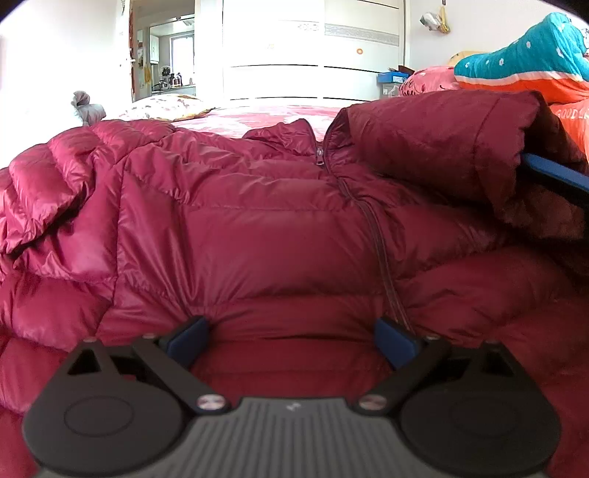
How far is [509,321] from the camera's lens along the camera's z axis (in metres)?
0.120

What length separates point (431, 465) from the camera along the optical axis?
37 mm

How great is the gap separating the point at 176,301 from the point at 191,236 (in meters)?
0.039

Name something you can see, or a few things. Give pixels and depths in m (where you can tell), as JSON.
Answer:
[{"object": "white wardrobe", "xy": [313, 48], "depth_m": 1.774}, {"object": "flowery pillow", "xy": [166, 105], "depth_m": 0.791}, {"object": "open door", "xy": [124, 55], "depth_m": 1.744}, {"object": "bed", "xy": [258, 116]}, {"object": "zipper", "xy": [379, 250], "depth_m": 0.154}, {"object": "big red puffy jacket", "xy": [258, 235], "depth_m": 0.152}]

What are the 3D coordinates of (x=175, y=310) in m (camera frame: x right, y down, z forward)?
(-0.058, 0.026, 0.127)

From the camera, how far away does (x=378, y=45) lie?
173.4 cm

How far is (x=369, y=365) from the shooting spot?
0.112 m

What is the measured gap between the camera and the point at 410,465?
0.038m

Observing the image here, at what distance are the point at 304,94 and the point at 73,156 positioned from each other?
2315mm

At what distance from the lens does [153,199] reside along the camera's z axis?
0.513 feet

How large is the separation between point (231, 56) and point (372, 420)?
2.519 m

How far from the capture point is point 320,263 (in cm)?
14.4

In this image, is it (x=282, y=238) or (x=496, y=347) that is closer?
(x=496, y=347)

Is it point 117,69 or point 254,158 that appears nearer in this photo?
point 254,158

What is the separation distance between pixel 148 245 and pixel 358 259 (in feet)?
0.383

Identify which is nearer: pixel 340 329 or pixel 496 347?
pixel 496 347

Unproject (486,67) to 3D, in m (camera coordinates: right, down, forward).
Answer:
(0.603, -0.594, 0.526)

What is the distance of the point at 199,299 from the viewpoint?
132 millimetres
